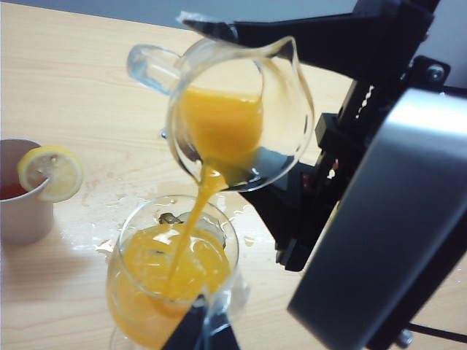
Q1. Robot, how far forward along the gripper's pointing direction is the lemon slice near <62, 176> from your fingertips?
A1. Around 202 millimetres

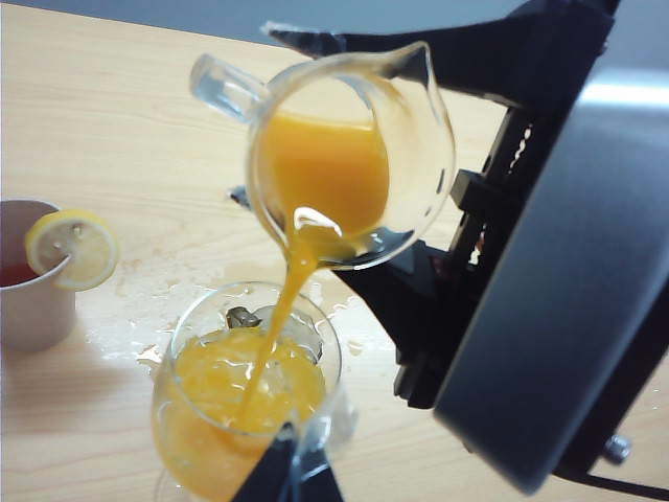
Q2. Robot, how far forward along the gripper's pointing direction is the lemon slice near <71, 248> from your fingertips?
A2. Around 198 millimetres

